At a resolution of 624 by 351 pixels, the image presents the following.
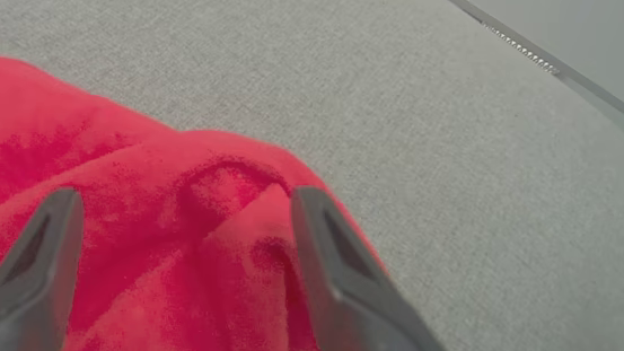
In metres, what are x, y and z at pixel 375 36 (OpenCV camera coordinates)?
(0.041, -0.092, 0.382)

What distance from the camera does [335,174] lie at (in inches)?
11.49

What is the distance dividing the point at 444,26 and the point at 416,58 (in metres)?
0.061

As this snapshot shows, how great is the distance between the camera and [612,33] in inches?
39.94

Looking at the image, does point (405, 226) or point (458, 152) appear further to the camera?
point (458, 152)

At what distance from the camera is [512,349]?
0.284 m

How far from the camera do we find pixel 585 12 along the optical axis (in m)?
1.018

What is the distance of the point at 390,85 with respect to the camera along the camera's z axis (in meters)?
0.358

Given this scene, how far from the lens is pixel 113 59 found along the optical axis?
10.79 inches

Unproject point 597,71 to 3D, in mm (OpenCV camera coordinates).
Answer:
(480, -180, 1054)

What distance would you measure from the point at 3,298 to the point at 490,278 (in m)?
0.265

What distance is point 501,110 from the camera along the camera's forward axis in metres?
0.396

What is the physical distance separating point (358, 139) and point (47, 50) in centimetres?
17.0

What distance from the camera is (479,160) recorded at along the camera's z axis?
13.90 inches

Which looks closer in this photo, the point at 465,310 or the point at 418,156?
the point at 465,310

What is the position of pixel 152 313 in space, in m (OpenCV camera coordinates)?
(-0.036, 0.031, 0.126)

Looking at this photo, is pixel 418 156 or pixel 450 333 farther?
pixel 418 156

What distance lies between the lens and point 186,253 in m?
0.127

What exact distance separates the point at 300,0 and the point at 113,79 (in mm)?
157

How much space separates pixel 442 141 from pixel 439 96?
0.039 meters

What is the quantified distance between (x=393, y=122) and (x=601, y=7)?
82.6 centimetres
